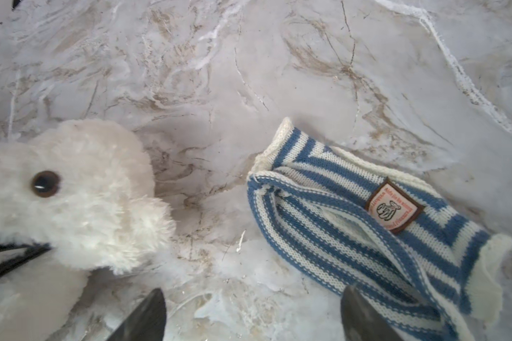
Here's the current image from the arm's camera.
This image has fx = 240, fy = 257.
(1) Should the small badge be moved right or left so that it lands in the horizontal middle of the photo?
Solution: left
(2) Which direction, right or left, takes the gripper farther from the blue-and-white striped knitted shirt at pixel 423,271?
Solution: left
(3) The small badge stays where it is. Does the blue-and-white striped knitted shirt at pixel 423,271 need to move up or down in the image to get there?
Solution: up
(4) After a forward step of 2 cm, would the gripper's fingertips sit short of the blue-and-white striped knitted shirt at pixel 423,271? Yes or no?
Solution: yes
